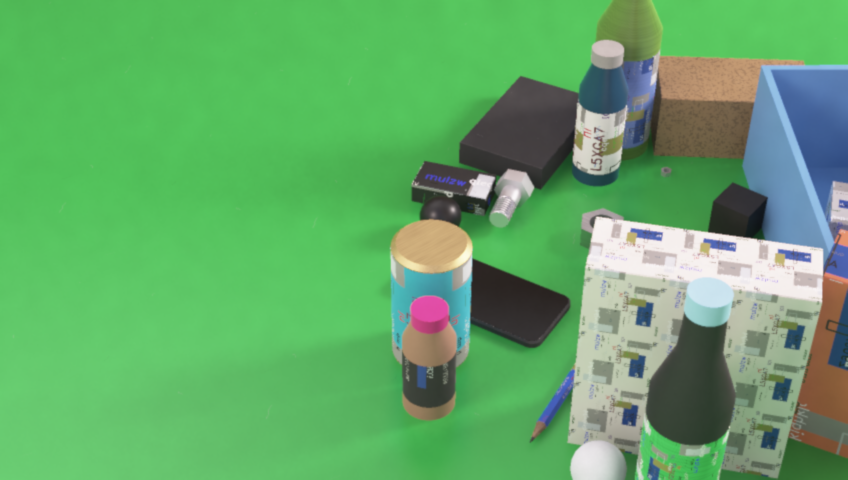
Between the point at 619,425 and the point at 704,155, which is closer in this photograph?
the point at 619,425

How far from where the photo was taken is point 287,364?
1176 millimetres

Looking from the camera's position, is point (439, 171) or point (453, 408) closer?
point (453, 408)

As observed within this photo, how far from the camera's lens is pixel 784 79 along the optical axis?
1.32 m

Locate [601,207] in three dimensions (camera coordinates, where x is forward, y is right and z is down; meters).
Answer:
(1.343, 0.173, -0.032)

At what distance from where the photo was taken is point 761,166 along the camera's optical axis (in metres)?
1.32

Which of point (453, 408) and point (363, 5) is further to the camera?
point (363, 5)

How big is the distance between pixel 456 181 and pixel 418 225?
0.22 m

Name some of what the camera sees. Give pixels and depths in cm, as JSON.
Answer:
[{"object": "can", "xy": [431, 273], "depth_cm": 108.9}, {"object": "box", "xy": [455, 186], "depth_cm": 133.1}]

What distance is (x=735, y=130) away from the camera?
1.38m

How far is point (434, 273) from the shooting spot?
42.89 inches

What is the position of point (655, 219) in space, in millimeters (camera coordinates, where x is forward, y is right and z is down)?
(1329, 223, -20)

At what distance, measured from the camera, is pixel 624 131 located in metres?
1.38

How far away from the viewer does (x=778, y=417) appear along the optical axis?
3.408ft

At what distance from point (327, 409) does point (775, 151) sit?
47.8cm

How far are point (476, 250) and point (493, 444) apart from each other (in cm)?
24.1

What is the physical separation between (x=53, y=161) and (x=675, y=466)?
739 mm

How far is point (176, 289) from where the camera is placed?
1.25 m
